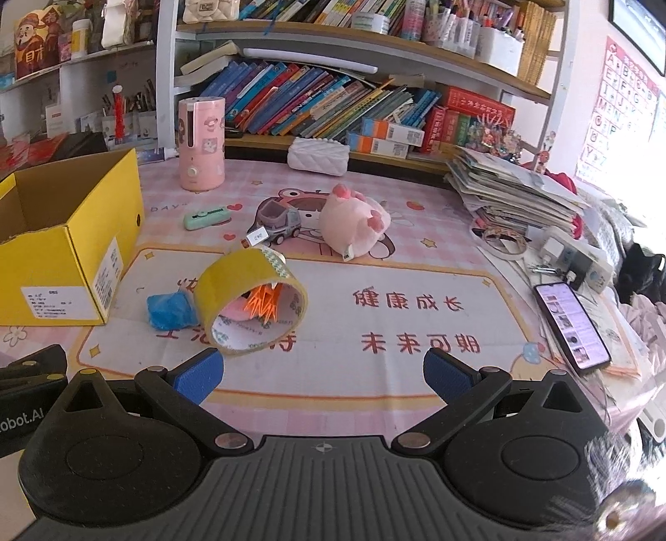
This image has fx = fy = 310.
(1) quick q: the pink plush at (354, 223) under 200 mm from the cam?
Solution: No.
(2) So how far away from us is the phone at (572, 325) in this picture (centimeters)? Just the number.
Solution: 32.0
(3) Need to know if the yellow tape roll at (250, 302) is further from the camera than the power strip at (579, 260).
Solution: No.
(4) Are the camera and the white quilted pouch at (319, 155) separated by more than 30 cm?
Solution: Yes.
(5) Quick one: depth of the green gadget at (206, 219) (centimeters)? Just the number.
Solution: 41.5
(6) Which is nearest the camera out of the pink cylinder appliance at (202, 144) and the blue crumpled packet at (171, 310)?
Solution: blue crumpled packet
